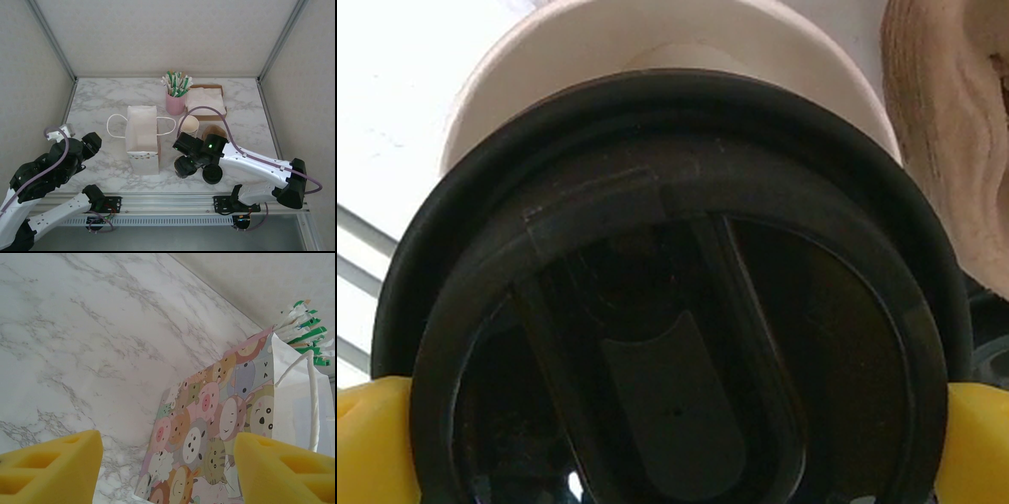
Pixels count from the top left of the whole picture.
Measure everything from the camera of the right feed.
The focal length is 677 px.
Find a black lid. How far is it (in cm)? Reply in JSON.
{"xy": [676, 339], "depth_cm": 8.5}
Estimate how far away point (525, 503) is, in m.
0.09
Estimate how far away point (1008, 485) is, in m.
0.07
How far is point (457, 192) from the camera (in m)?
0.09
